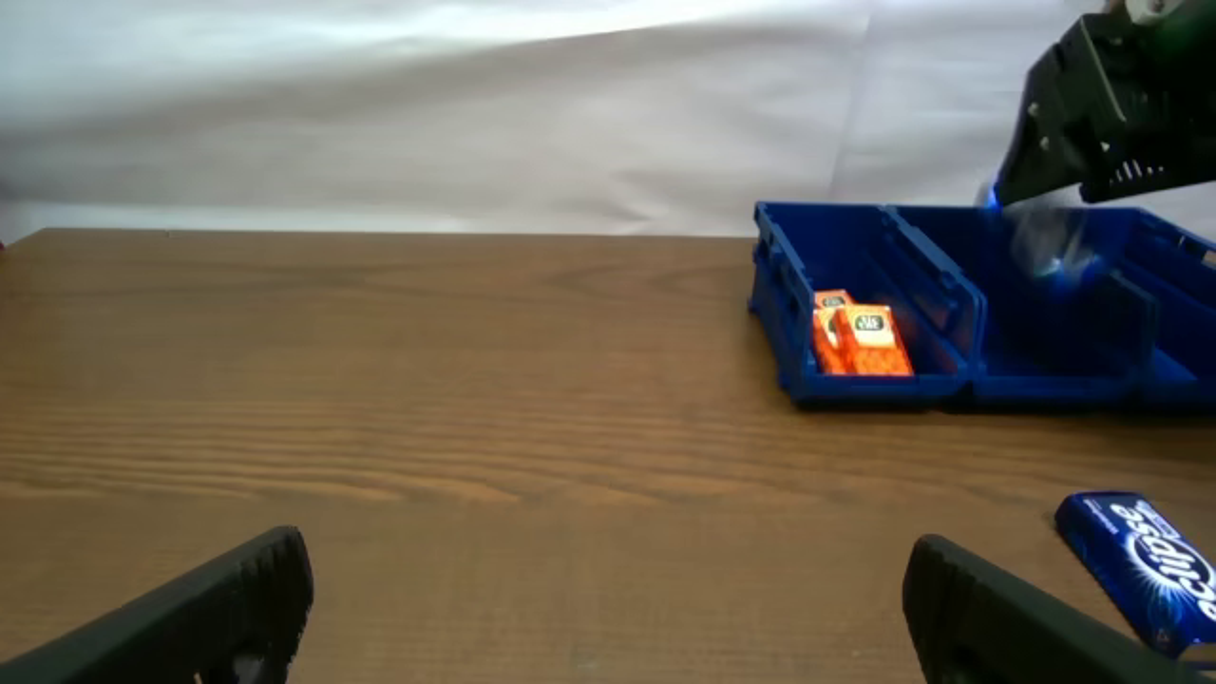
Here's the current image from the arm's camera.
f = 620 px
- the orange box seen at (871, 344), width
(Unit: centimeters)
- Around 3.7cm
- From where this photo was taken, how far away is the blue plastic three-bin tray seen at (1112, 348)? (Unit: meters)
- Around 0.367m
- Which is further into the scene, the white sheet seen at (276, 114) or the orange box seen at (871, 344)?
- The white sheet
